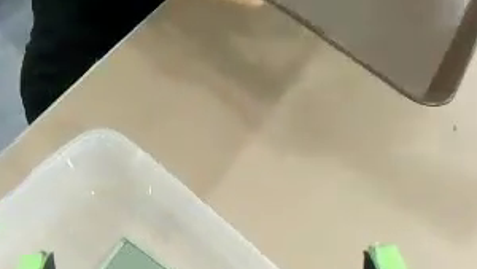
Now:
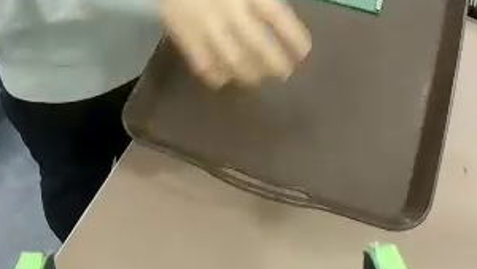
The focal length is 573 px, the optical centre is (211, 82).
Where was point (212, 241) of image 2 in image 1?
[213, 126]
